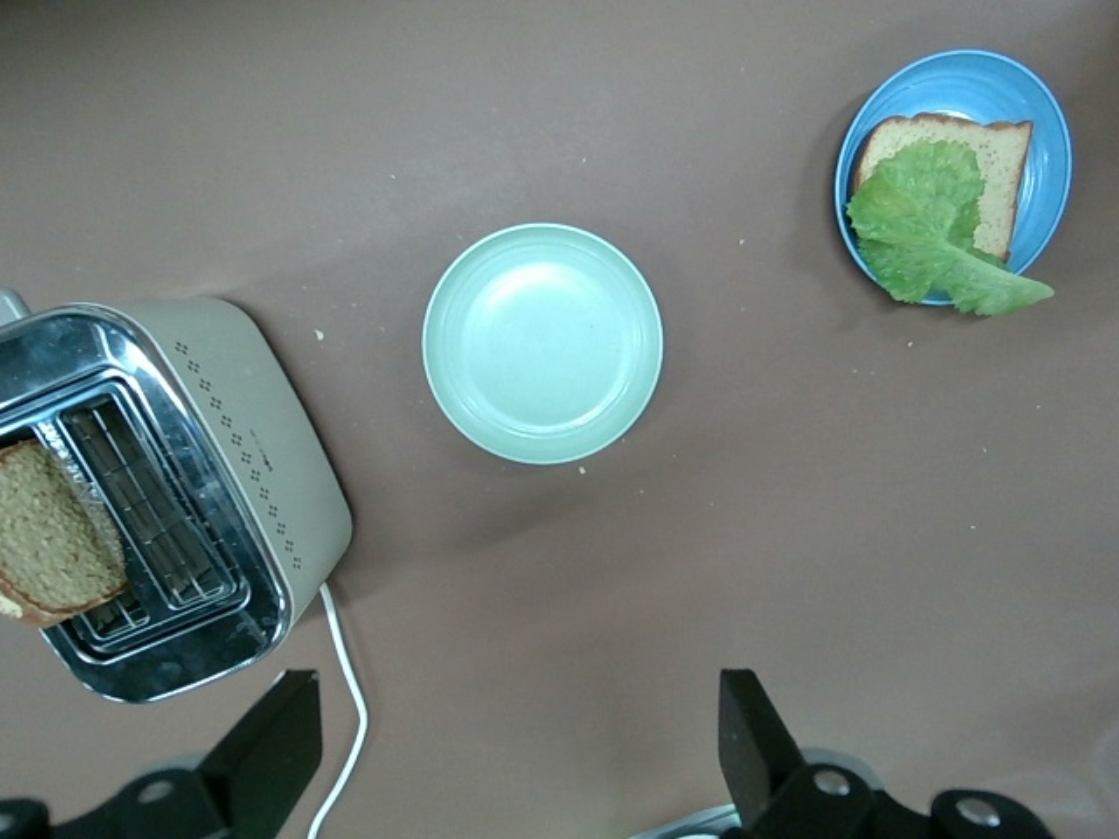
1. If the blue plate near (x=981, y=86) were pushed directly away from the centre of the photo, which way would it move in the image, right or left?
Right.
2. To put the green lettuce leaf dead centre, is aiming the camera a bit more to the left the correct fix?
No.
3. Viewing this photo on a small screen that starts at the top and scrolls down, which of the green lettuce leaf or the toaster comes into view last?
The toaster.
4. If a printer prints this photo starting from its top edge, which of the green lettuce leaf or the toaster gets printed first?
The green lettuce leaf.
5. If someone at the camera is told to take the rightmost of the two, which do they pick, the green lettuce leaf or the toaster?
The green lettuce leaf.
